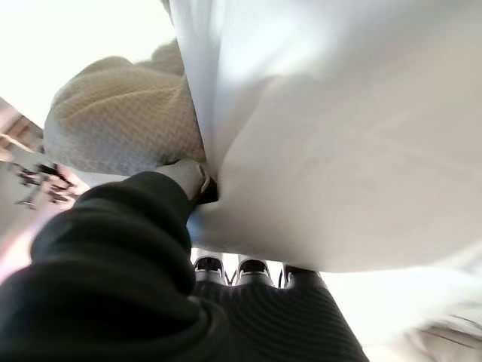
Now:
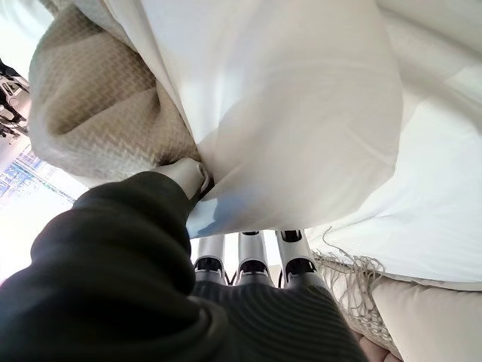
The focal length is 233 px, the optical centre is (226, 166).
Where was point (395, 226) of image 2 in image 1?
out of view
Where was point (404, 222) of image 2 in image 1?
out of view
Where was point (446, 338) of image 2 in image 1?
out of view
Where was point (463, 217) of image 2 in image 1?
out of view
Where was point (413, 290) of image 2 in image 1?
out of view
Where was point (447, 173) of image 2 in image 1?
out of view
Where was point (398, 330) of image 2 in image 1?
out of view
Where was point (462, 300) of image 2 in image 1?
out of view
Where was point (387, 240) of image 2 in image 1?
out of view
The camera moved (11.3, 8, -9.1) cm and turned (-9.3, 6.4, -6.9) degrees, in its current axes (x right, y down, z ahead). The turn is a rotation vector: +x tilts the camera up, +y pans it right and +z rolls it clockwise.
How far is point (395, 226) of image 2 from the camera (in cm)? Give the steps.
Same point in image 1: out of view, so can't triangulate
Estimated depth: about 46.1 cm
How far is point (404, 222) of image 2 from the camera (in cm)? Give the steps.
Same point in image 1: out of view, so can't triangulate
Estimated depth: about 43.1 cm
